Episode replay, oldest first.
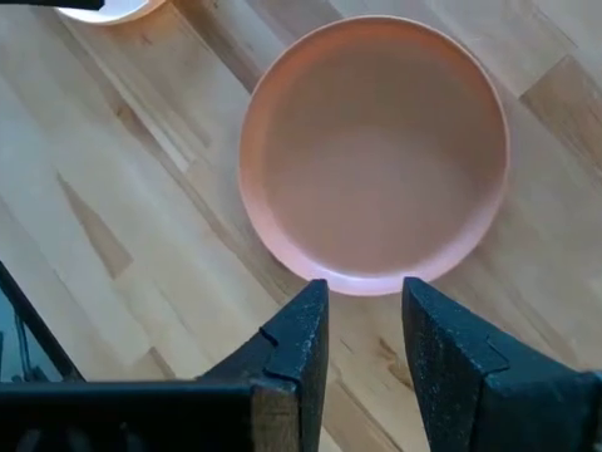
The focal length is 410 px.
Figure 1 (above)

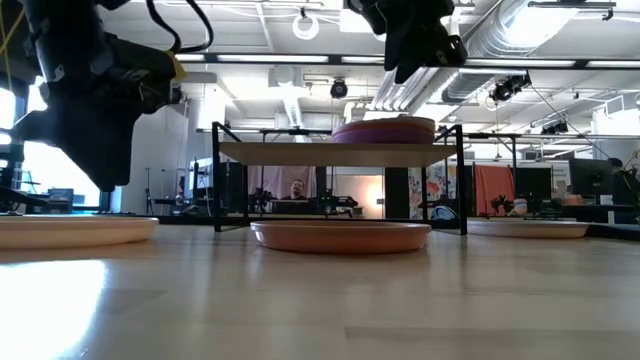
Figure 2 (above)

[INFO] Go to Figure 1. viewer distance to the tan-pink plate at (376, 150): 0.29 meters
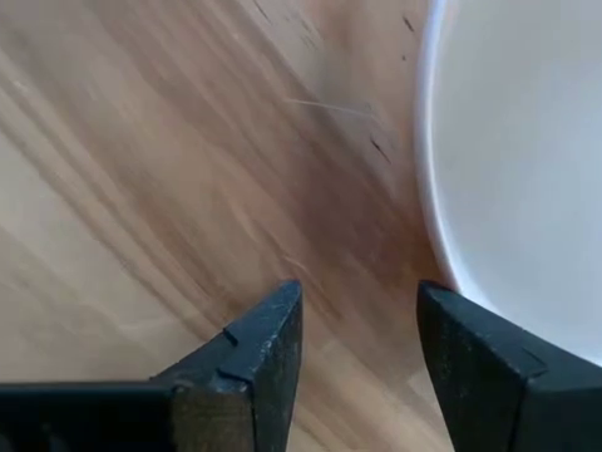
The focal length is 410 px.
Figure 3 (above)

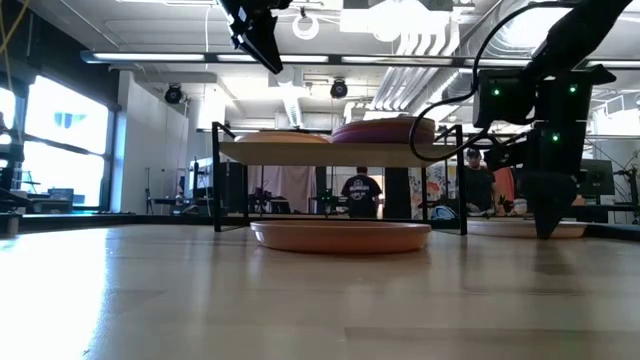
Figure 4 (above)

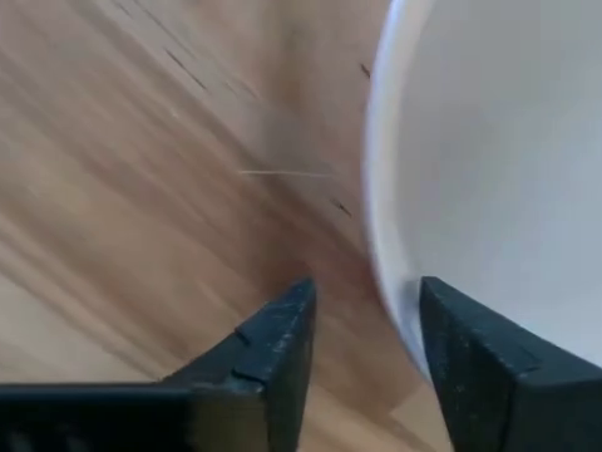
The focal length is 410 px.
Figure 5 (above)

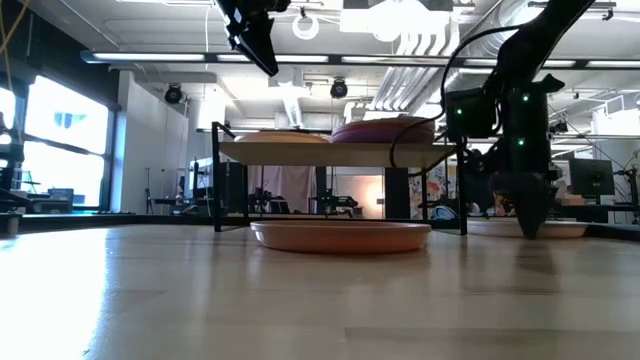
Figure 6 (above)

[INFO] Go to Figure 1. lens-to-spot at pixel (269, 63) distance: 0.31 meters
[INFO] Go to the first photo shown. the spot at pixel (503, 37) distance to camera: 0.25 meters
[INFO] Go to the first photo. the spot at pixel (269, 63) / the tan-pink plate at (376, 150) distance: 0.11 meters
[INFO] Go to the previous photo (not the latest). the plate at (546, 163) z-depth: 0.10 meters
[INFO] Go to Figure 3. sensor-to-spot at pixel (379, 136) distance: 0.11 meters
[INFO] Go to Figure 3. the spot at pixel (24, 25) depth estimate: 0.09 meters
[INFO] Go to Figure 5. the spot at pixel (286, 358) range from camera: 0.07 meters
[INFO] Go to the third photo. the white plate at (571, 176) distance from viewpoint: 0.12 meters
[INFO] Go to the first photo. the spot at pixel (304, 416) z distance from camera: 0.06 meters
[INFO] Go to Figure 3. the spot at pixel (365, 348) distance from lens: 0.12 meters
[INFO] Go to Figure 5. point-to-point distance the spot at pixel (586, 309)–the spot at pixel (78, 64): 0.15 meters
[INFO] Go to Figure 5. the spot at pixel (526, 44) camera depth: 0.09 meters
